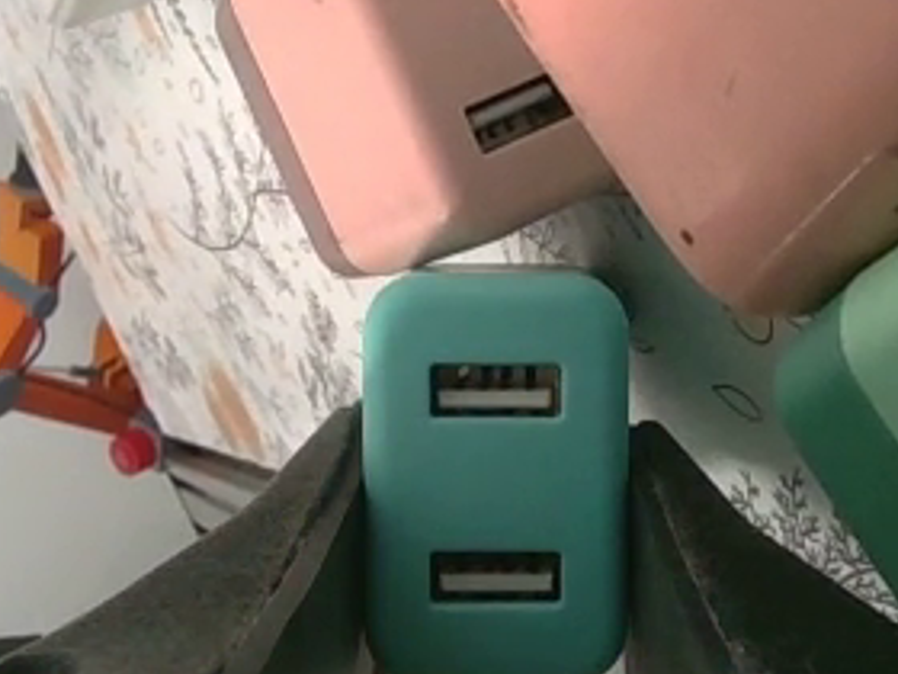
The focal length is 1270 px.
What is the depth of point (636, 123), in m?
0.09
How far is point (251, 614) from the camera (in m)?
0.09
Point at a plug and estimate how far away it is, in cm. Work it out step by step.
Location: (495, 370)
Endpoints: (364, 476), (623, 476)
Size in pixels = 623 - 364 = 259 px
Real size ~ 2.5 cm
Depth = focal length * real size / size in pixels = 1270 * 2.5 / 259 = 12.3 cm
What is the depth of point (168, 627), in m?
0.08
